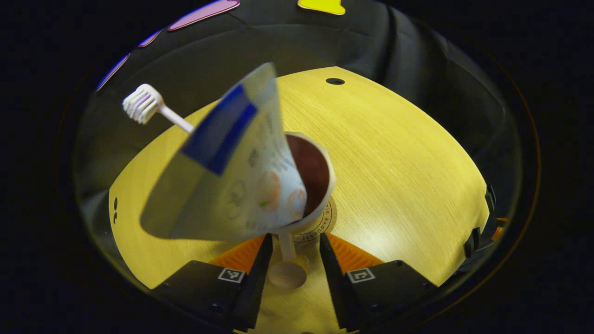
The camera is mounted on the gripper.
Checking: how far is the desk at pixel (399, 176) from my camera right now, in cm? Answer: That's 17 centimetres.
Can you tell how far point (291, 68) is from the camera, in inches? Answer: Close to 13 inches.
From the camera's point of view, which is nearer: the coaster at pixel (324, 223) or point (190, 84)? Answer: The coaster at pixel (324, 223), it seems.
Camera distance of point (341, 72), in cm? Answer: It's 33 centimetres away.
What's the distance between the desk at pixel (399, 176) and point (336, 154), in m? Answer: ~0.10 metres
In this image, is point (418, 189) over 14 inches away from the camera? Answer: Nope.
